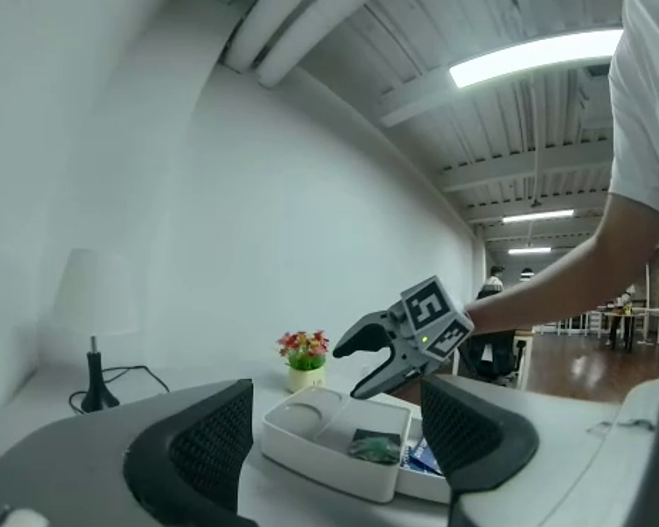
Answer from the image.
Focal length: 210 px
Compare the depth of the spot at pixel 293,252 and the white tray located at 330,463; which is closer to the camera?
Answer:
The white tray located at 330,463
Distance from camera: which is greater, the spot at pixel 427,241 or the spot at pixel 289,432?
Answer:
The spot at pixel 427,241
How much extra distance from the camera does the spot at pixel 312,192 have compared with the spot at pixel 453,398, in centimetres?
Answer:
134.4 centimetres
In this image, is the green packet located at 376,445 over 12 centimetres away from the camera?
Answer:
Yes
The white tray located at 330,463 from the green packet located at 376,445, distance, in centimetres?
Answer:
8.1 centimetres
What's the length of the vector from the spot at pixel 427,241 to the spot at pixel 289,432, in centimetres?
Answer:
266.2 centimetres
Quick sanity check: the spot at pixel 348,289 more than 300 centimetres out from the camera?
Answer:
No
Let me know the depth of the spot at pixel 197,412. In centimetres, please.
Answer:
5.0 centimetres
